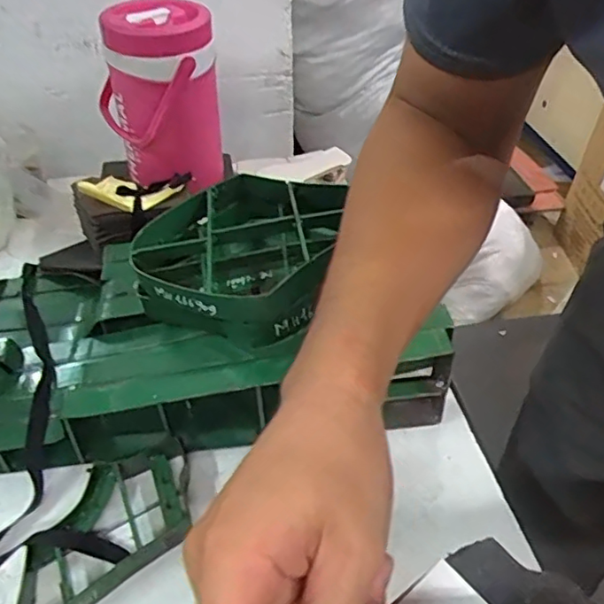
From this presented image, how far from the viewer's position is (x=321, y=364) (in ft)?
0.906

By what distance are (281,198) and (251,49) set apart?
17.53 inches

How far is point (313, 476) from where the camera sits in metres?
0.221

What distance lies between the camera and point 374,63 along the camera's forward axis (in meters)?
1.354

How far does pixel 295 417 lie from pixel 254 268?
14.86 inches

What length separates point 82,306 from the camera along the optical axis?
0.686 m

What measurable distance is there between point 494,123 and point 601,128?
70.79 inches

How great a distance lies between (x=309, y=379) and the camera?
27.2cm

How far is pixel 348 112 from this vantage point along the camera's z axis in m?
1.391

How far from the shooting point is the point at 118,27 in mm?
736

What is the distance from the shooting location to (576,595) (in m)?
0.237

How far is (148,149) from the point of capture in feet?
2.483

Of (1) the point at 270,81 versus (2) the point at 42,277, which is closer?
(2) the point at 42,277

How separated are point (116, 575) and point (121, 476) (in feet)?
0.318

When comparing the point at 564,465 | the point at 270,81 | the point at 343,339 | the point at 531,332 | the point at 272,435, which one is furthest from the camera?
the point at 531,332

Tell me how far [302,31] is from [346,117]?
247 millimetres

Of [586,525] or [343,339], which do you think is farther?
[586,525]

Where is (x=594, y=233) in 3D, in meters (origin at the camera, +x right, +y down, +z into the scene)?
(1.002, -0.235, 2.019)

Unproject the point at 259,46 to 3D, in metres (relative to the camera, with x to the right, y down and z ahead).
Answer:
(-0.074, -0.438, 1.011)

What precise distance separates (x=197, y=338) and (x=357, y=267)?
0.327m

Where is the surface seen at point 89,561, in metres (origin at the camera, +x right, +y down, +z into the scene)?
(-0.177, 0.217, 0.491)

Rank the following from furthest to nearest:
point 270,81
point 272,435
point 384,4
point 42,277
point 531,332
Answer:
1. point 531,332
2. point 384,4
3. point 270,81
4. point 42,277
5. point 272,435

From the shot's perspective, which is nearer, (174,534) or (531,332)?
(174,534)
